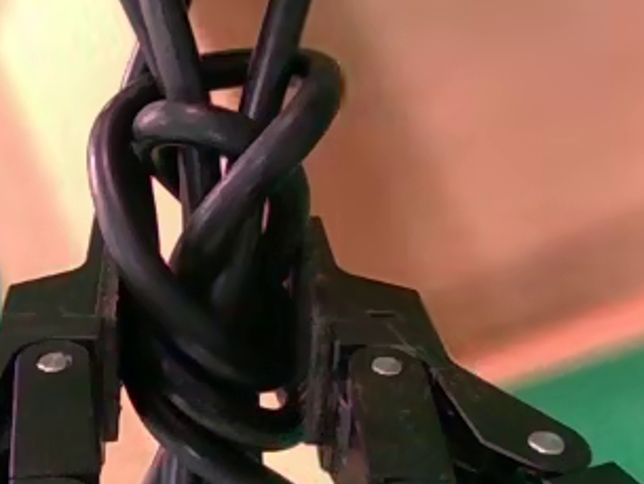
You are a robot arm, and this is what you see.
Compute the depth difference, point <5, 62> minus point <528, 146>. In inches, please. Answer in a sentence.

The distance from the camera to point <5, 62> exceeds that to point <528, 146> by 5 inches.

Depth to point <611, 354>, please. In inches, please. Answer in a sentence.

The distance between the camera and point <611, 354> comes out to 12 inches.

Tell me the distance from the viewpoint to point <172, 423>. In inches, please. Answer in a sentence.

Point <172, 423> is at a depth of 6 inches.

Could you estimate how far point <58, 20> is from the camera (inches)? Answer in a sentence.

In this image, the depth of point <58, 20> is roughly 16 inches.

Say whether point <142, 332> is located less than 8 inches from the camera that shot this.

yes

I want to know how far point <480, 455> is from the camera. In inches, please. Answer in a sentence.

Point <480, 455> has a depth from the camera of 5 inches.

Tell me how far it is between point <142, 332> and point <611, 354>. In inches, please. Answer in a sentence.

Taking depth into account, point <142, 332> and point <611, 354> are 8 inches apart.

